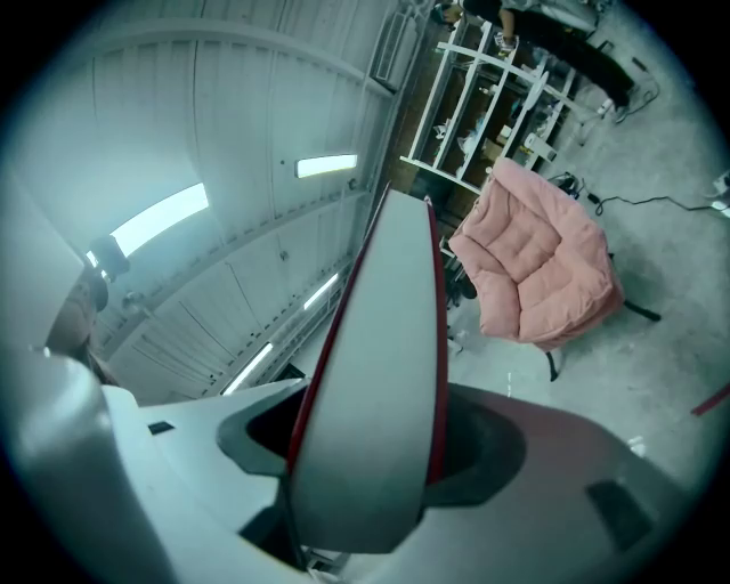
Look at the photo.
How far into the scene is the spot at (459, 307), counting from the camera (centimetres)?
About 263.2 centimetres

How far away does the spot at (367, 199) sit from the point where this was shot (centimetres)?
About 353.2 centimetres

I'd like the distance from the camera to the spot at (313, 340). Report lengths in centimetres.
About 479.3 centimetres

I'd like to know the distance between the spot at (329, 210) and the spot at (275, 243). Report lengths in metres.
About 1.248 metres

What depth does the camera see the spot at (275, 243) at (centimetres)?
About 225.7 centimetres

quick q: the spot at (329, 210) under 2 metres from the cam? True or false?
False

